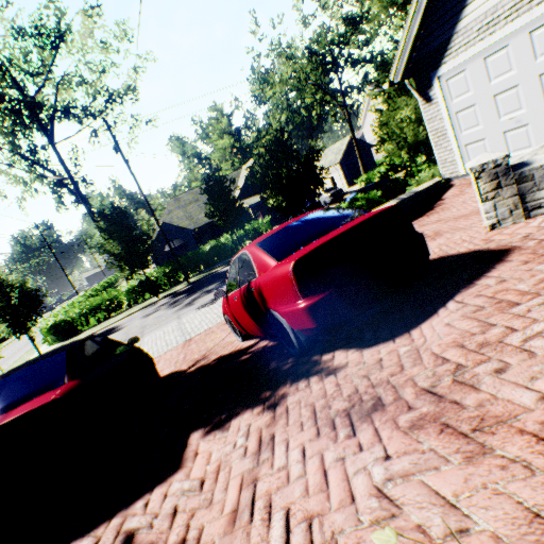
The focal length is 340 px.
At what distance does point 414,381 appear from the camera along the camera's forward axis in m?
2.48

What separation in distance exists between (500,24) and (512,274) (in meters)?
7.75

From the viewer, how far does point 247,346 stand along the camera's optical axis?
246 inches

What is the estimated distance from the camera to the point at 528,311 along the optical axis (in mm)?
2672

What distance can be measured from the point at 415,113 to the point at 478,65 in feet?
31.8

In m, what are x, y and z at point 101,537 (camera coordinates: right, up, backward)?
(-1.40, -2.17, -2.70)

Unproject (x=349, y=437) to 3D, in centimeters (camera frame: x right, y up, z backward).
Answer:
(52, -113, -231)

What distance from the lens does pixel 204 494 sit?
2.59 meters

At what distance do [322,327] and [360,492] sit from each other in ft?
5.82

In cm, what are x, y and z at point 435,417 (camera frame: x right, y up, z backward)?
(100, -90, -210)

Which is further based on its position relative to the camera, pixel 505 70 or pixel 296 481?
pixel 505 70

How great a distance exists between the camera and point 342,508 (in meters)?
1.81

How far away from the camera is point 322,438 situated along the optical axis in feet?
8.04

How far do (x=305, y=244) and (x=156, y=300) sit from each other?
835 inches

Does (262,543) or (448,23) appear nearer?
(262,543)

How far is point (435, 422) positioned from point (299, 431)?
41.7 inches

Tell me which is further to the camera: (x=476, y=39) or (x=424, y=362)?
(x=476, y=39)

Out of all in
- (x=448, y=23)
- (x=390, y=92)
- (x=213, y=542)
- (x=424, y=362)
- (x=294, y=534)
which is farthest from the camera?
(x=390, y=92)

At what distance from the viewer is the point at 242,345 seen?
655 cm

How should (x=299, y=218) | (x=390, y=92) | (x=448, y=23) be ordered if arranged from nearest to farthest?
(x=299, y=218) → (x=448, y=23) → (x=390, y=92)

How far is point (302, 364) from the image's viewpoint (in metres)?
3.89

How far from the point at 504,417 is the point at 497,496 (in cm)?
50

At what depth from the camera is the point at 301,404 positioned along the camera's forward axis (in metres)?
3.07
